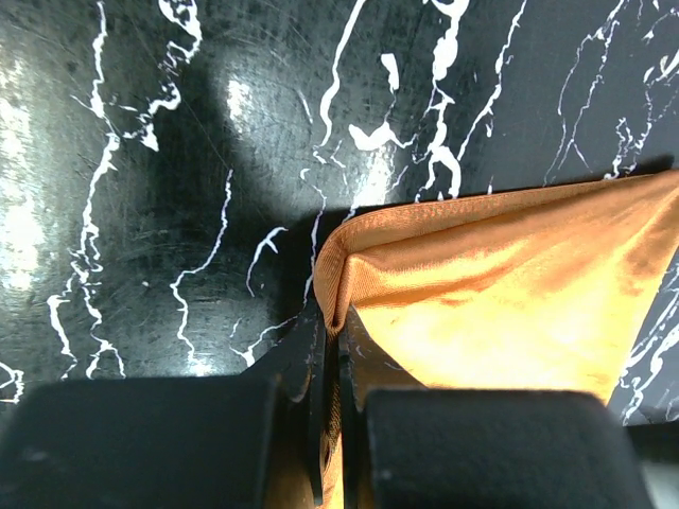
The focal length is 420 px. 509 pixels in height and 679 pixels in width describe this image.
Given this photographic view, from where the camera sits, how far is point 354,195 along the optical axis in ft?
0.469

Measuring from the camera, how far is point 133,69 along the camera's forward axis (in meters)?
0.100

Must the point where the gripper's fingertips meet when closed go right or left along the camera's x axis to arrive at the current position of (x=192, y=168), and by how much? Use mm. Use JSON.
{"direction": "left", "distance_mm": 40}

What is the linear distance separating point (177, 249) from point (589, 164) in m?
0.175

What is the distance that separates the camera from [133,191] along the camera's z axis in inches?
4.48

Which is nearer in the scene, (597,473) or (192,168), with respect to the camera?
(597,473)

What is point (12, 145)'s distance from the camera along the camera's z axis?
0.322 feet

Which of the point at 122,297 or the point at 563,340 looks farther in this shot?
the point at 563,340

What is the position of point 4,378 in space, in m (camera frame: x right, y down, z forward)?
(-0.102, 0.036, 0.124)

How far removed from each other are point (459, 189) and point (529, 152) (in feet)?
0.113

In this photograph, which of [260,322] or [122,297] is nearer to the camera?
[122,297]

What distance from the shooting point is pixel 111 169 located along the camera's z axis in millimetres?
109

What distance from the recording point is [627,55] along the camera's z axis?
0.162 meters

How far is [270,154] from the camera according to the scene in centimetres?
12.4

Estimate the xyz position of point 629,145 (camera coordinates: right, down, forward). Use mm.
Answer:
(133, -52, 188)

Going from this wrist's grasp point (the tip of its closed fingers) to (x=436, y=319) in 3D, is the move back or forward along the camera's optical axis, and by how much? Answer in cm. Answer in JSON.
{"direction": "forward", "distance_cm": 3.8}

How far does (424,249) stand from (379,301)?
27 mm

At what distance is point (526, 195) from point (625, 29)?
70 millimetres

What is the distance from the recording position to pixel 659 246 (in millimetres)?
229

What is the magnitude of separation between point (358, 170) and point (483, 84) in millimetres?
53

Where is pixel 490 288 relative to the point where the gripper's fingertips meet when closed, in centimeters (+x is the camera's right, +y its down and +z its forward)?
(7.2, -0.5, 4.4)

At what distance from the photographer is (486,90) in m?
0.143

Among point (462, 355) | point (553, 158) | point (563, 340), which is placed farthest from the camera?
point (563, 340)

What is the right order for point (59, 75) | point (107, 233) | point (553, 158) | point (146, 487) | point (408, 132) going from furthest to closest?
point (553, 158) > point (408, 132) > point (107, 233) > point (59, 75) > point (146, 487)

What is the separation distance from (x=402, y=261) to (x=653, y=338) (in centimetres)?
26.2

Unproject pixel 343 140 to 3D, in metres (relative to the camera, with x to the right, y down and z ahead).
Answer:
(0.001, -0.037, 0.131)

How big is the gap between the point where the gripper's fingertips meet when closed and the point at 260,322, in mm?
28
